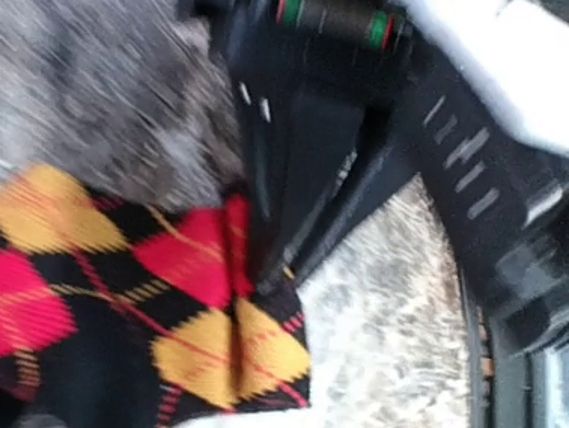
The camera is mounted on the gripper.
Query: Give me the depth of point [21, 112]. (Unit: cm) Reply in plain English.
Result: Point [21, 112] has a depth from the camera of 17.3 cm.
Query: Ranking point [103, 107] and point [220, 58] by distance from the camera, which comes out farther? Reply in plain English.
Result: When point [103, 107] and point [220, 58] are compared by camera distance, the farther is point [103, 107].
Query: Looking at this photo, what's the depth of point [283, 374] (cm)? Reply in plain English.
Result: The camera depth at point [283, 374] is 16.5 cm.
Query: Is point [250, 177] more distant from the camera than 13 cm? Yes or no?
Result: yes
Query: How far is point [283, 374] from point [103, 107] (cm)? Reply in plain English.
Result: The 3D distance between point [283, 374] and point [103, 107] comes to 11.8 cm.
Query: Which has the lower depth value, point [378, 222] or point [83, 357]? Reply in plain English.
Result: In the comparison between point [378, 222] and point [83, 357], the closer to the camera is point [83, 357].
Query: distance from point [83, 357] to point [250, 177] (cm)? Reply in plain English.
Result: Measured point to point, point [83, 357] and point [250, 177] are 8.1 cm apart.
